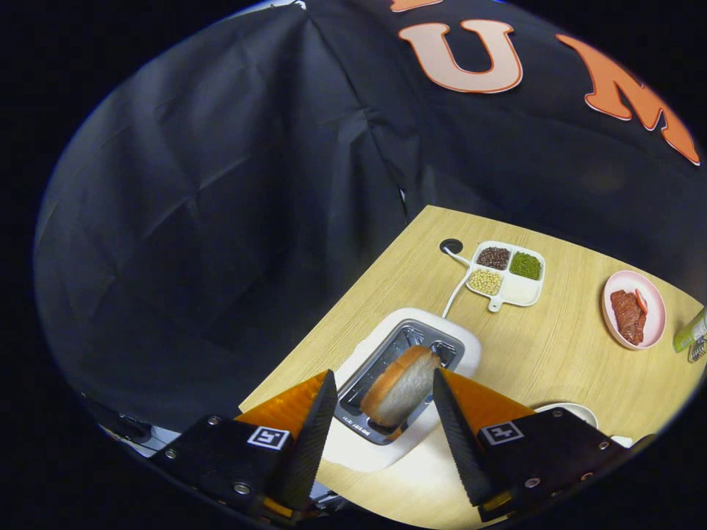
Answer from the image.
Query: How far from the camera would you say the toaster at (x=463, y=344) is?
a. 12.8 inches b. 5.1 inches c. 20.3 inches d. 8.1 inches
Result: d
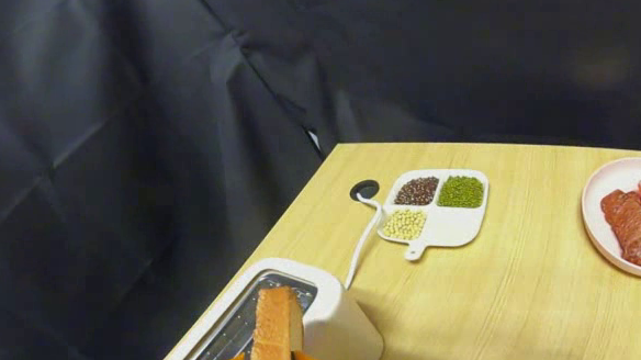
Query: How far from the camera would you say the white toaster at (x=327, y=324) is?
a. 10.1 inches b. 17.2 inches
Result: a
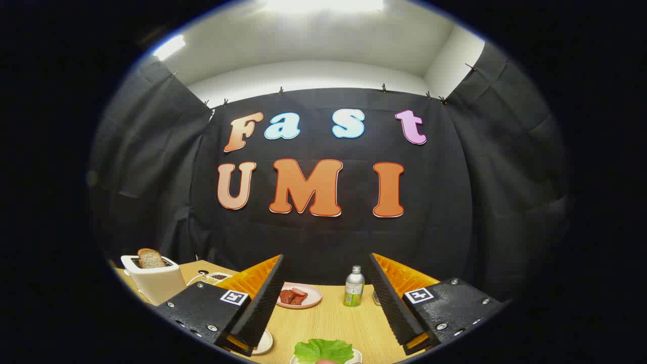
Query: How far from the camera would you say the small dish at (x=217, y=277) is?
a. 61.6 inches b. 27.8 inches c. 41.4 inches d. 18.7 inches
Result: d
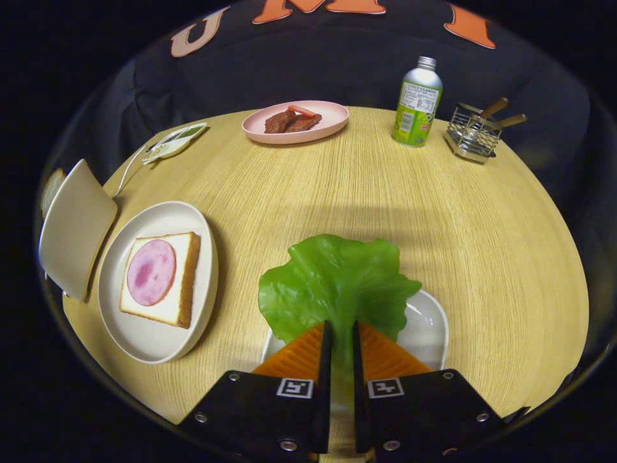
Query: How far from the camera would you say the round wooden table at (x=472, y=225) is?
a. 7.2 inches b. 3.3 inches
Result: a
